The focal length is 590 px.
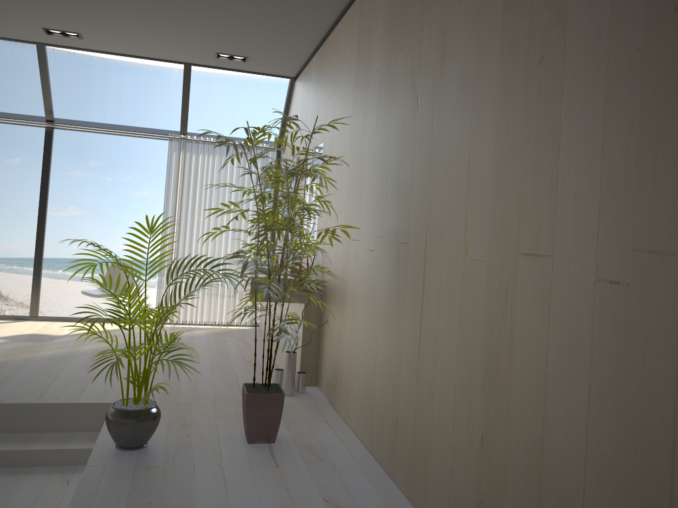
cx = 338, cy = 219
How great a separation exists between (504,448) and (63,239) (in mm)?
15788

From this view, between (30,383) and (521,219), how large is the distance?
11.3 feet

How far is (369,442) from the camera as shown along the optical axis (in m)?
3.05

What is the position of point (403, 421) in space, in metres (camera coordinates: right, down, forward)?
(0.29, 0.90, 2.62)

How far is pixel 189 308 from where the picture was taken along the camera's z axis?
6492mm

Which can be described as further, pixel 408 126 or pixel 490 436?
pixel 408 126

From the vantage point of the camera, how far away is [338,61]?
4.36m

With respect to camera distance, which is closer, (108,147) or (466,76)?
(466,76)

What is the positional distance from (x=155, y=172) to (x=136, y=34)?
11.7 m

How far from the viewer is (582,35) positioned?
159 centimetres

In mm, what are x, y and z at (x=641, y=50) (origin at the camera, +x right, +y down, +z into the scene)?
(710, -395, 1376)

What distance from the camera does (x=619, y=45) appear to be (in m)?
1.45

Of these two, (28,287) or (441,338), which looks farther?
(28,287)

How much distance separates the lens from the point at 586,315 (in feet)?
4.90

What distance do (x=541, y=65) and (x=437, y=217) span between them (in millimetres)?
829

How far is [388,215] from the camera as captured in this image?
9.92 feet

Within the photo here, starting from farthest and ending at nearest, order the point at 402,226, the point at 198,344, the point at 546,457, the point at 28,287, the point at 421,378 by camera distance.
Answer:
the point at 28,287
the point at 198,344
the point at 402,226
the point at 421,378
the point at 546,457

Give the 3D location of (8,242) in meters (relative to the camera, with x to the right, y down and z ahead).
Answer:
(-8.40, 0.60, 14.91)

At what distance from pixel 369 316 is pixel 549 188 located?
169 centimetres

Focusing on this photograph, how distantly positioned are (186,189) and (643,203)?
224 inches

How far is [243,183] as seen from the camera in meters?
6.61

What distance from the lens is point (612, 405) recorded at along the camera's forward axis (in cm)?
138

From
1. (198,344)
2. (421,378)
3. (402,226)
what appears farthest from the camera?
(198,344)
